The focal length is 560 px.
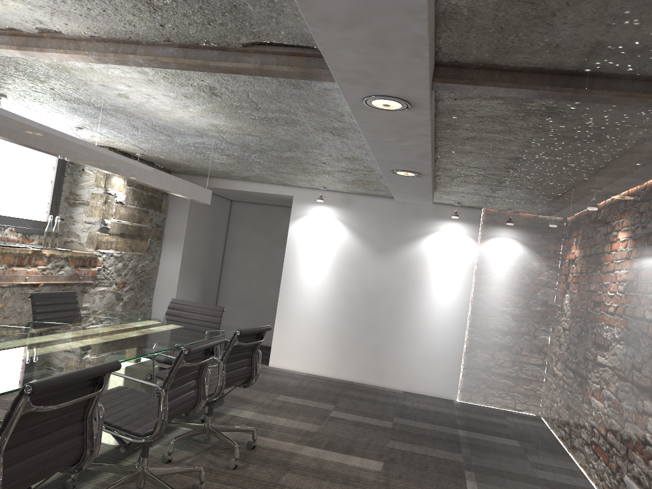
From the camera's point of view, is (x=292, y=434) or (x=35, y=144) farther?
(x=292, y=434)

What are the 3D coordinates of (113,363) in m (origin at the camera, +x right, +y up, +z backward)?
(-0.77, -0.43, -2.05)

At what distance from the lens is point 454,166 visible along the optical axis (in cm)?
420

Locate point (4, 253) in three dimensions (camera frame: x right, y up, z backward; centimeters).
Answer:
(-253, -7, -444)

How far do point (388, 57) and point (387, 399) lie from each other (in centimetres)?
453

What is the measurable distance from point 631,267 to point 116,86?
2.95 m

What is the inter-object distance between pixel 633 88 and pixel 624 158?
179 mm

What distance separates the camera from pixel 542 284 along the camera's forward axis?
2238mm

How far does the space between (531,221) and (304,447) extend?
2278mm

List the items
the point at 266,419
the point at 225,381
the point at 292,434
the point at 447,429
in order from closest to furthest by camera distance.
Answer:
1. the point at 225,381
2. the point at 292,434
3. the point at 266,419
4. the point at 447,429

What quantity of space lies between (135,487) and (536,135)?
2790 mm

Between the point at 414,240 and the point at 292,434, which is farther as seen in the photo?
the point at 414,240

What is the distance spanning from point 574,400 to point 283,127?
2.66 meters

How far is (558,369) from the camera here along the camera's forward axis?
1785mm

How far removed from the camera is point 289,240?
669 centimetres

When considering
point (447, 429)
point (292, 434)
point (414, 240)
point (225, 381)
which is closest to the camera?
point (225, 381)

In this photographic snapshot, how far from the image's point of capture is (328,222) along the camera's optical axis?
6.61 metres

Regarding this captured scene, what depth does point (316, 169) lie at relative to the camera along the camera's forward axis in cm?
527

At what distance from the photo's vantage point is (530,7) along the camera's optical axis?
170 centimetres

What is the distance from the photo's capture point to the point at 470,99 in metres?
2.61

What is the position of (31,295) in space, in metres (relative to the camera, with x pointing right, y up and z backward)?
(-1.93, -0.34, -3.69)

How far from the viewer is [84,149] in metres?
2.85
